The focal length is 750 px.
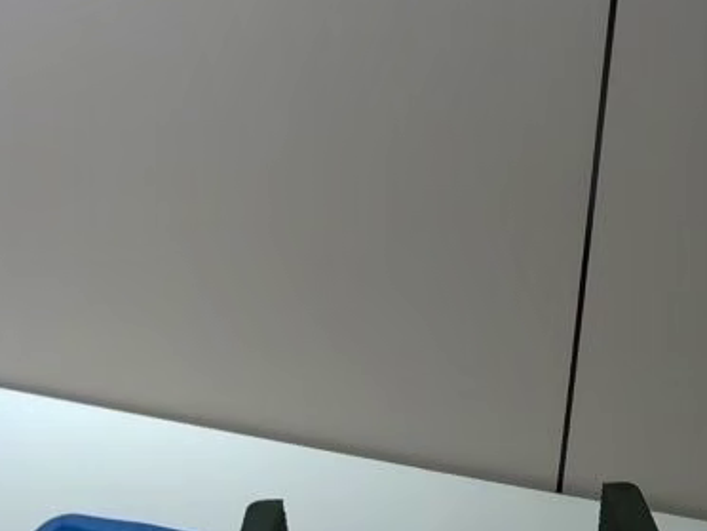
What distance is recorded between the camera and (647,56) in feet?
1.447

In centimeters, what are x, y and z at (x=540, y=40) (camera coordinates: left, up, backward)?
(-11.6, 13.8, -46.4)

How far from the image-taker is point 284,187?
56.4 centimetres

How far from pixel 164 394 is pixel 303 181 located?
0.242 metres

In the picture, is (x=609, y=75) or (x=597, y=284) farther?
(x=597, y=284)

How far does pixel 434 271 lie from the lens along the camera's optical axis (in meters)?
0.536

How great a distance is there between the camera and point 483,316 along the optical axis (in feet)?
1.743

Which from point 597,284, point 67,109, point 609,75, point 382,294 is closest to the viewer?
point 609,75

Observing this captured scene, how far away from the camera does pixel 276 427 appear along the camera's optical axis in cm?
63.2

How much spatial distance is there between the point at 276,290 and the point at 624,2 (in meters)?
0.319

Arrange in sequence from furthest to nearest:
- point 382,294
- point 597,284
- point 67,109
point 67,109 > point 382,294 > point 597,284

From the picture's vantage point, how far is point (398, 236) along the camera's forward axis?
540mm

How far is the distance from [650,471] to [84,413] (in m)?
0.476

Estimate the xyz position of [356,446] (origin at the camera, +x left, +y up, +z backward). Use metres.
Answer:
(-0.003, -0.148, -0.608)

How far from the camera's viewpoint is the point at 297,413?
0.621 metres

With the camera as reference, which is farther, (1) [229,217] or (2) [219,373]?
(2) [219,373]

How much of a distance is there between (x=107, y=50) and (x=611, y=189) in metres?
0.382

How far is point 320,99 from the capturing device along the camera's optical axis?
1.749 feet

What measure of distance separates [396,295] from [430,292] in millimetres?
27

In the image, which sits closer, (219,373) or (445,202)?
(445,202)

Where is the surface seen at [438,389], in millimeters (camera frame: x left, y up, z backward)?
(-65, -95, -564)

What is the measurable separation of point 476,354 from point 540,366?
48 millimetres

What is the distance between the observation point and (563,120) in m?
0.471
